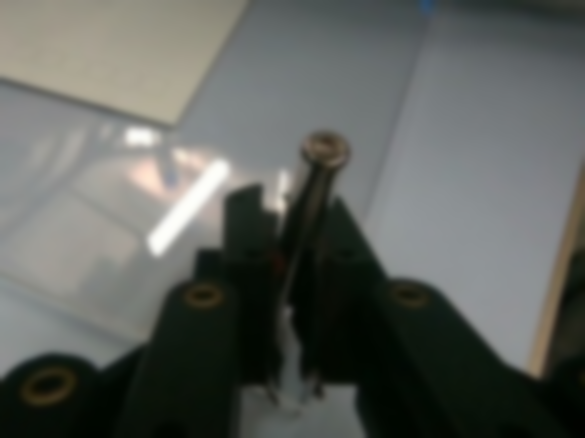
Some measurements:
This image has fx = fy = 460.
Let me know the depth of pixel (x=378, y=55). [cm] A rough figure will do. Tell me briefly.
Maybe 19 centimetres.
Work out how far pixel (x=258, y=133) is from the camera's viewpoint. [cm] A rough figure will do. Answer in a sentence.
It's about 15 centimetres away.
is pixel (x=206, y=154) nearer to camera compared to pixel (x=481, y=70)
Yes.
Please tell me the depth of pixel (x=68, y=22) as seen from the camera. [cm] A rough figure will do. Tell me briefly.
Around 17 centimetres.
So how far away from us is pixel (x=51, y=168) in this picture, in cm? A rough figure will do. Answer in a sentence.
I'd estimate 14 centimetres.
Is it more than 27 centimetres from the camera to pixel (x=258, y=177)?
No.
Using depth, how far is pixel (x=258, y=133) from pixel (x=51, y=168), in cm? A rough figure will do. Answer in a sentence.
My estimate is 7 centimetres.
